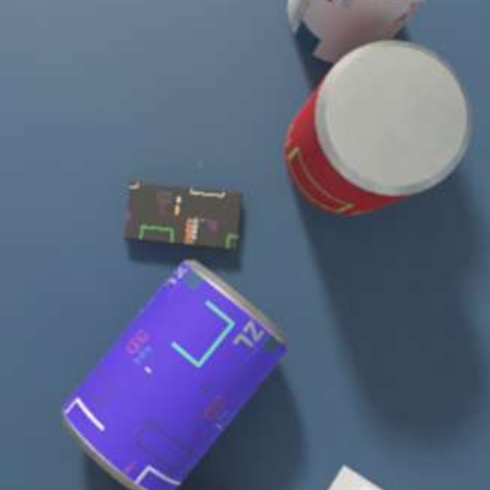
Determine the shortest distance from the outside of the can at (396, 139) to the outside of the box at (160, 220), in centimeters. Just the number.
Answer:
3.1
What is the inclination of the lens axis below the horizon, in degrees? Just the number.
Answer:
84
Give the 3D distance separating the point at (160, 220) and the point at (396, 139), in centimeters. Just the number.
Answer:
15.1
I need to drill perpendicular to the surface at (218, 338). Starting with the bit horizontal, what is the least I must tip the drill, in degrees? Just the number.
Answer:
87
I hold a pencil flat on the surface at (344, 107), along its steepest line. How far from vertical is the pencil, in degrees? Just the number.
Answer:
90
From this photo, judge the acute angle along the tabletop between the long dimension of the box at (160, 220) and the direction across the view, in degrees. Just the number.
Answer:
6
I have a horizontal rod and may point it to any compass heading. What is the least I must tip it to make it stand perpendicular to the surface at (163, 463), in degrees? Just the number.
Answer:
57
